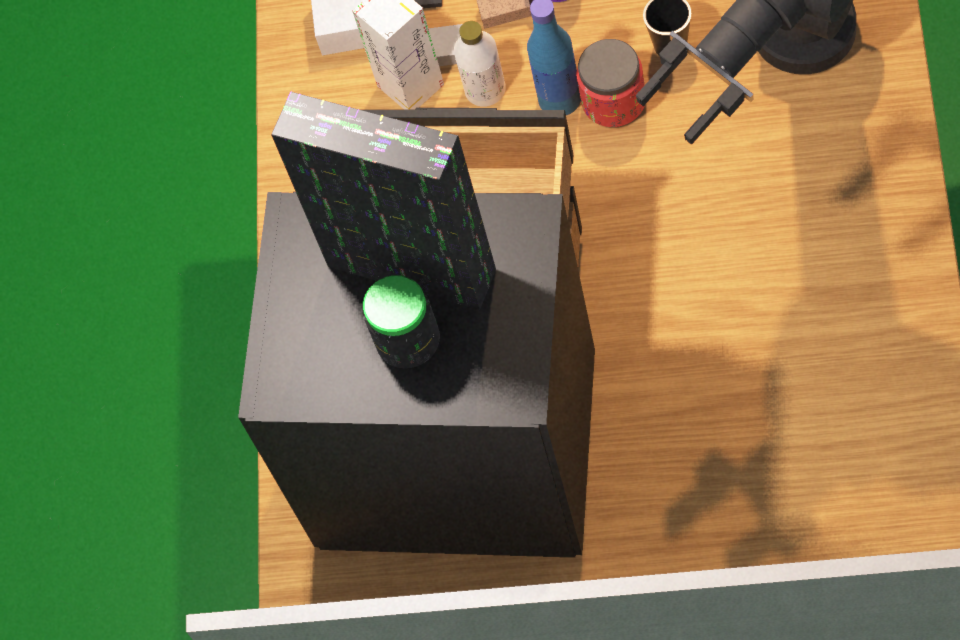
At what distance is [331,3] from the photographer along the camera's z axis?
324.5cm

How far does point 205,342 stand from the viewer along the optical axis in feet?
12.48

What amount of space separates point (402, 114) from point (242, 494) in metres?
0.99

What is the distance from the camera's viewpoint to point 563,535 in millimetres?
2837

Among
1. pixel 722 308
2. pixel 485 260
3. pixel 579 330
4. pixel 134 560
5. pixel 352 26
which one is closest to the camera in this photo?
pixel 485 260

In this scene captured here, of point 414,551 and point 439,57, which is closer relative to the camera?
point 414,551

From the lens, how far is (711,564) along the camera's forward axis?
2.88 m

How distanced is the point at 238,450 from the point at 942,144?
1245mm

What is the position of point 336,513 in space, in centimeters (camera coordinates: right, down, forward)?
(-17.5, 23.6, 282.8)

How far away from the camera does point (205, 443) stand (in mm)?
3728

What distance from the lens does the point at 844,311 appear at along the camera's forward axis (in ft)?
9.85

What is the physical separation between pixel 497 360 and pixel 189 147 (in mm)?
1535

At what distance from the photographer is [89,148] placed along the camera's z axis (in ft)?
13.10

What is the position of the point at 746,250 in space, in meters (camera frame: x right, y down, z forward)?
(0.351, -0.092, 3.059)

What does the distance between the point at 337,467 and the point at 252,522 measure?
3.305 ft

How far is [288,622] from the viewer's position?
8.447 ft
